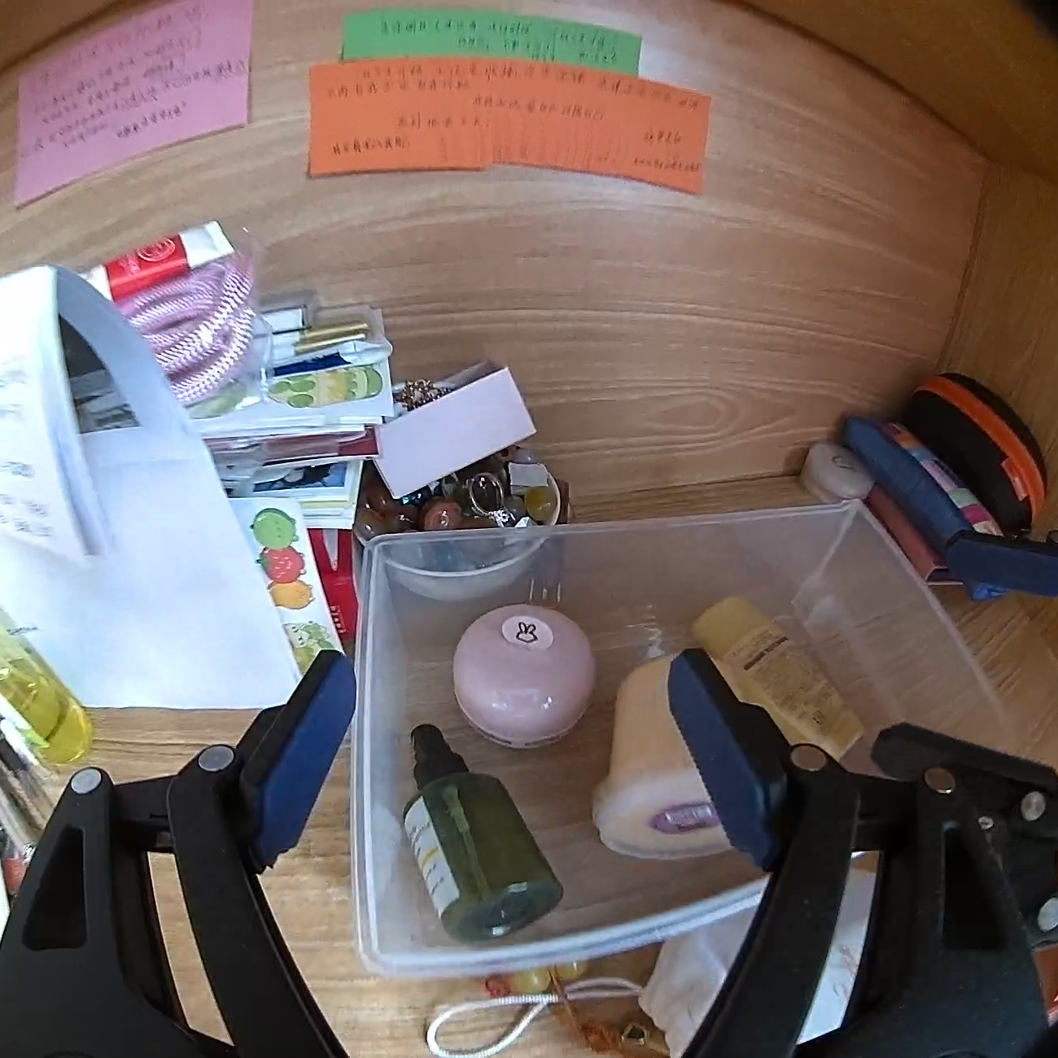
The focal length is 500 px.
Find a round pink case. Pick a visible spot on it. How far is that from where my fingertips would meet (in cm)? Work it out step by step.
Where the fingertips would meet: pixel (512, 657), depth ≈ 13.1 cm
Round pink case: pixel (522, 674), depth ≈ 19.2 cm
Forward = object depth - fingertip depth = 19.2 - 13.1 = 6.1 cm
Right of the fingertips ≈ 0.4 cm
Down from the fingertips ≈ 2.4 cm
Distance = √(forward² + right² + down²) = √(6.1² + 0.4² + 2.4²) = 6.6 cm
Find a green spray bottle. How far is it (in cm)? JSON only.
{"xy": [478, 845], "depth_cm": 13.5}
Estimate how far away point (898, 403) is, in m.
0.361
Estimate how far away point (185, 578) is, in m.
0.160
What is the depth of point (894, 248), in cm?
25.7
